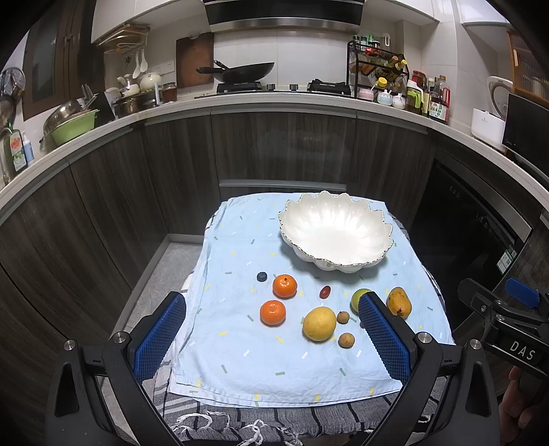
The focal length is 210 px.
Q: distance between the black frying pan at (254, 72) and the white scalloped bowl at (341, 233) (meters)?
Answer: 0.846
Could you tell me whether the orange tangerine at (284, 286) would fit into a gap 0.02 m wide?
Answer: no
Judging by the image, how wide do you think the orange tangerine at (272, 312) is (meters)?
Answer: 0.044
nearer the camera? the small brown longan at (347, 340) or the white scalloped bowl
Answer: small brown longan
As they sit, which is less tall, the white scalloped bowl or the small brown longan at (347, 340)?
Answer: small brown longan
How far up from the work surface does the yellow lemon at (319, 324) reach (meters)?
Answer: 0.047
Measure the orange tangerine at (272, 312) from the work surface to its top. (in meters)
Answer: 0.031
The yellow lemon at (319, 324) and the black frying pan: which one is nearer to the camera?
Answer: yellow lemon
